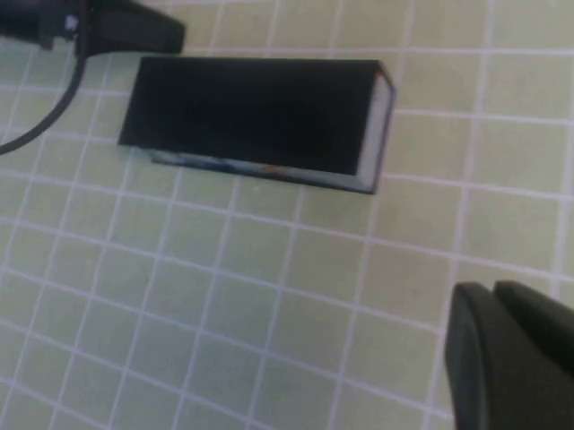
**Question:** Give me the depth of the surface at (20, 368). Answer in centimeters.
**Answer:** Around 41.6 cm

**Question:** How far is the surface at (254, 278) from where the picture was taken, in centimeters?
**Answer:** Around 35.1 cm

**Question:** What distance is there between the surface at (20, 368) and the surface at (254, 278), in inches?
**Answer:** Around 8.1 in

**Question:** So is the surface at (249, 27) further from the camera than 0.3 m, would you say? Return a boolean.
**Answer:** True

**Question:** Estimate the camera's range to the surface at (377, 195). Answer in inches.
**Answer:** Around 13.2 in

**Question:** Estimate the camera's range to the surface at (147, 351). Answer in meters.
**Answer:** Around 0.371 m

